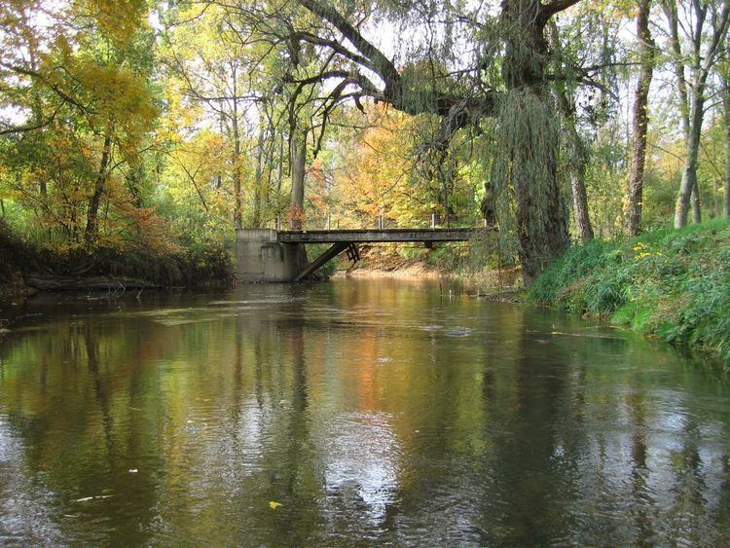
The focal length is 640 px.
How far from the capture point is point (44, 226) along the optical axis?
2258 cm

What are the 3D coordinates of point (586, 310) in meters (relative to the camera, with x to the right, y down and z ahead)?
(5.06, 0.82, 14.66)

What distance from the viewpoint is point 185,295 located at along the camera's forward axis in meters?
23.6

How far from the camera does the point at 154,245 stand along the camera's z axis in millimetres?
25438

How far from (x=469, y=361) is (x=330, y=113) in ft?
37.0

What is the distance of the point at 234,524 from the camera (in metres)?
3.49

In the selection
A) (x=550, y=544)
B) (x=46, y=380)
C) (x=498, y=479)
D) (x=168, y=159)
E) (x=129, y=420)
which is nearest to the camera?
(x=550, y=544)

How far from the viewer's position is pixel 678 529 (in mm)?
3404

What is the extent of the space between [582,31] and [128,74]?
11850 mm

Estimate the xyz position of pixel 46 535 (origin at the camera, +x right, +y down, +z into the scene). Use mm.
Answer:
(-1660, 1364, 3342)

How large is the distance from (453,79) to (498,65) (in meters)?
1.23

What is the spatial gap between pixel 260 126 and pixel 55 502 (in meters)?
14.3

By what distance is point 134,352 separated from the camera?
9617mm

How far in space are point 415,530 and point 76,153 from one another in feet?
69.0

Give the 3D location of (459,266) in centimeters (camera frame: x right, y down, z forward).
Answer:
(282, -23, 1908)

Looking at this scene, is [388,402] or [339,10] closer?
[388,402]

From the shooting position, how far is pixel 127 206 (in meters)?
24.1

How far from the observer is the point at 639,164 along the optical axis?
65.8 feet

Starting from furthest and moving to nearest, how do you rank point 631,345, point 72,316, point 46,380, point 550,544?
point 72,316, point 631,345, point 46,380, point 550,544

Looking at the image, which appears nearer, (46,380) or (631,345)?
(46,380)

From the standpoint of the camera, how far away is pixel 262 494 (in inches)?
154

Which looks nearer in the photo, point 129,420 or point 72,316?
point 129,420

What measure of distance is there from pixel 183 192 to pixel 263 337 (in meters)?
24.1
